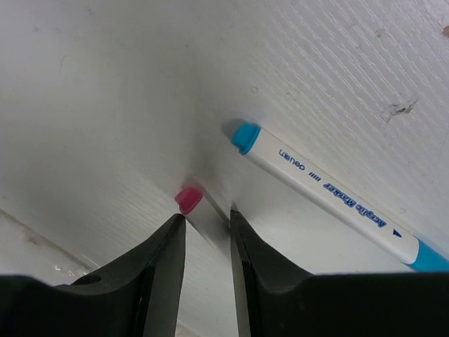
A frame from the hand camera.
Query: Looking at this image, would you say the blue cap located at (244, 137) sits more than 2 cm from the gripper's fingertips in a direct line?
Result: Yes.
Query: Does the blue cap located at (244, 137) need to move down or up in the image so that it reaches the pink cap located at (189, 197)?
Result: Down.
